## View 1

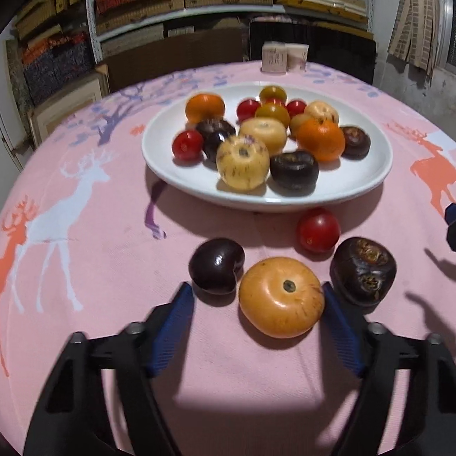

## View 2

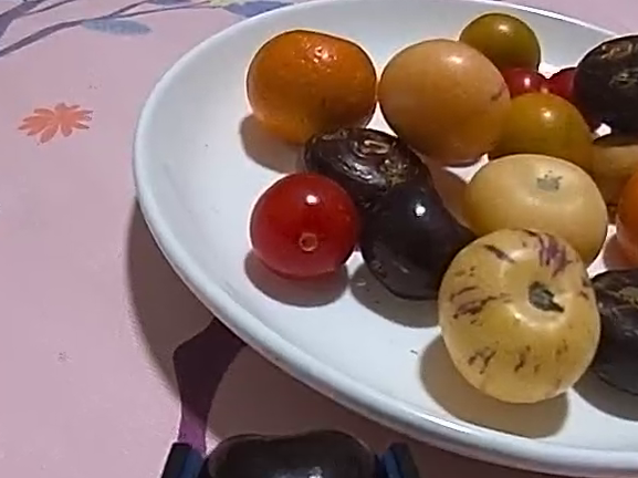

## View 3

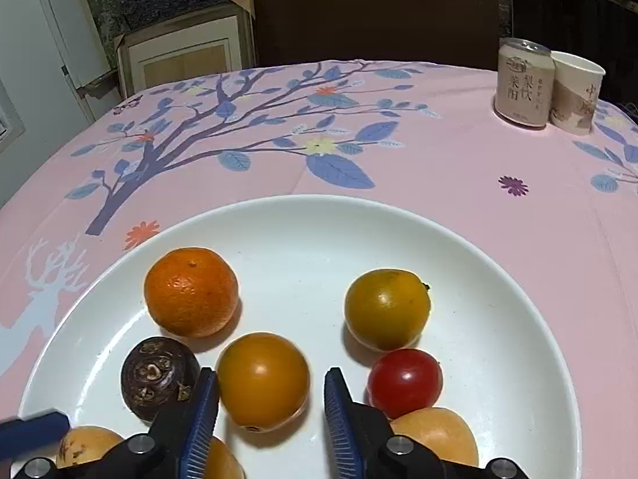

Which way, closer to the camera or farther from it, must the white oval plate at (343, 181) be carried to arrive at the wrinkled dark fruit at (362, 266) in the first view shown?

Closer

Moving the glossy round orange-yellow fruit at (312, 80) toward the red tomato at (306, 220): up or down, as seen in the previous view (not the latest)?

Down

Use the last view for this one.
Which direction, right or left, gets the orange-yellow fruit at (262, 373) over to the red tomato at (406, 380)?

Right

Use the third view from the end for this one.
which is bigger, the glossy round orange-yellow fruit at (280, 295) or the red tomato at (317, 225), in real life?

The glossy round orange-yellow fruit

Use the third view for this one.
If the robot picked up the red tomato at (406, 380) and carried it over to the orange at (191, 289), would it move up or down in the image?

Up

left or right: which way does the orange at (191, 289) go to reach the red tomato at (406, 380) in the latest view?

Right

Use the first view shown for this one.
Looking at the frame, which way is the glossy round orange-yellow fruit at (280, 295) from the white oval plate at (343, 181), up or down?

Down

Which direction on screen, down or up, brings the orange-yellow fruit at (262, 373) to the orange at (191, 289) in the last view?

Up

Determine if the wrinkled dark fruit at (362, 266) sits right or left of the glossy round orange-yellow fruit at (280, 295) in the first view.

Right

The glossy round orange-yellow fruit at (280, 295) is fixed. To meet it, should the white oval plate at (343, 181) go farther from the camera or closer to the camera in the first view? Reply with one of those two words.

Closer

